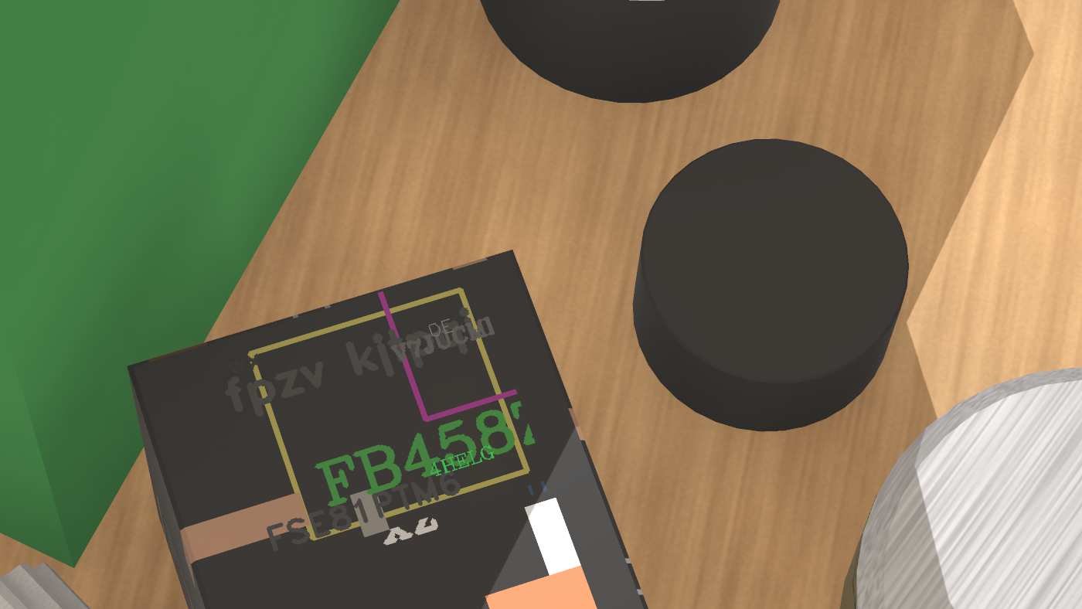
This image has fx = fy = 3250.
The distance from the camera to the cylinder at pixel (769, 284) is 23 inches.
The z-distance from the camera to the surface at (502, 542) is 20 inches.
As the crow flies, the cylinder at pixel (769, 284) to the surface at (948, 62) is 3 inches.
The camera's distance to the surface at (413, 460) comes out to 20 inches.
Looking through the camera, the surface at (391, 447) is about 20 inches away.
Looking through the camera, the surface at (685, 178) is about 23 inches away.
